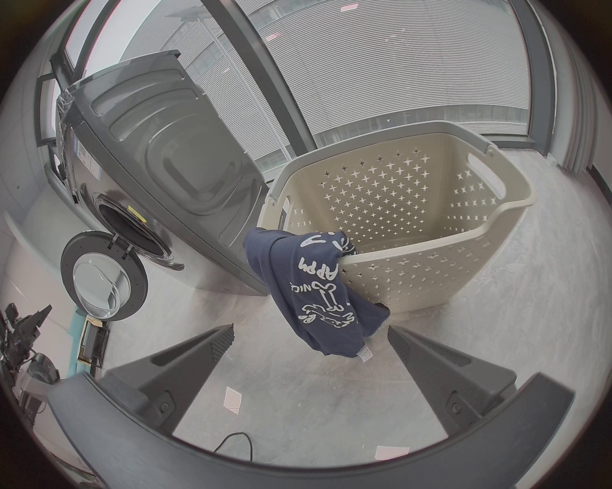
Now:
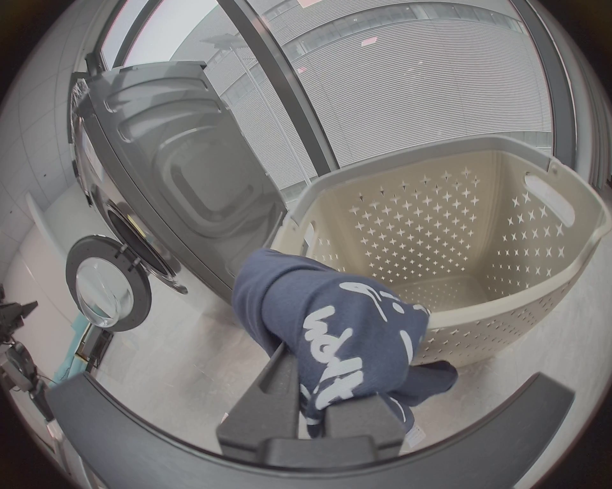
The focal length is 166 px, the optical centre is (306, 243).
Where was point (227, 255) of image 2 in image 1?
[218, 229]
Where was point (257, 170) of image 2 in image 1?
[236, 149]
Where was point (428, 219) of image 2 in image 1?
[385, 189]
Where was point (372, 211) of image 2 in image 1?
[337, 184]
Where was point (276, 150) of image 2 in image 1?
[251, 124]
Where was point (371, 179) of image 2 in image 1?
[334, 158]
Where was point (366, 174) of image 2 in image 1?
[330, 154]
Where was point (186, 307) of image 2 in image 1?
[179, 285]
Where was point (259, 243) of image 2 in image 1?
[246, 214]
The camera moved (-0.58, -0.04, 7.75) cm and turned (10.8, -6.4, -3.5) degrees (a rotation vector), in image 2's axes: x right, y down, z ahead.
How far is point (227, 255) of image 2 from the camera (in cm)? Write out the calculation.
Same point in image 1: (218, 229)
Lens distortion: too large to triangulate
Estimated depth ~ 35.8 cm
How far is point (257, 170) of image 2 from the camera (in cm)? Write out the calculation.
Same point in image 1: (236, 149)
Lens distortion: too large to triangulate
Estimated depth ~ 48.0 cm
